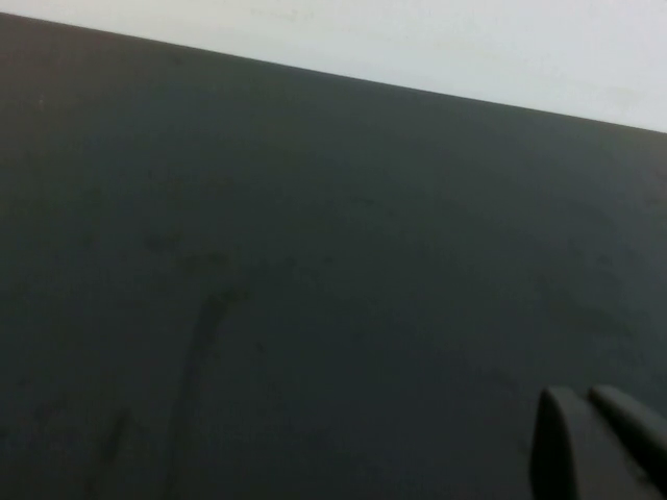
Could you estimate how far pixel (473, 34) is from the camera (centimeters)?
59.0 cm, roughly.

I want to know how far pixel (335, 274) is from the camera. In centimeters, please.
Maybe 37.8 cm.

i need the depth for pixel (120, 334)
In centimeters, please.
I'd say 31.4 cm.

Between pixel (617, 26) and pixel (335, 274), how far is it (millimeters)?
The distance is about 395 mm.

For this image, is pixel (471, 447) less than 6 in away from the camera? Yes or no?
no

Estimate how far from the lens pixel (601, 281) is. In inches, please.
Around 16.7 in.

